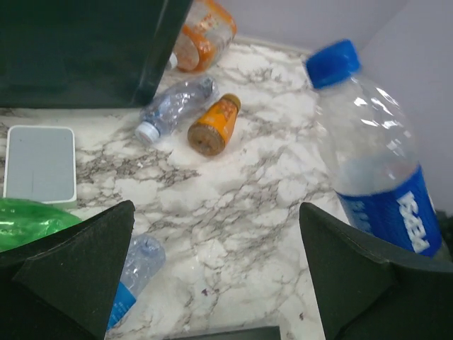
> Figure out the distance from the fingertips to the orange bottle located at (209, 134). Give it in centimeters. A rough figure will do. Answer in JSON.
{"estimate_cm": 28}
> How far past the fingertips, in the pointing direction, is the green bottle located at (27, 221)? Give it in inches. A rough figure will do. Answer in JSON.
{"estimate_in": 2}
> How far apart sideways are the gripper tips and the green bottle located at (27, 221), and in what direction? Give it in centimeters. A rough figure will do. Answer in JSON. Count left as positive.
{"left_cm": 19}
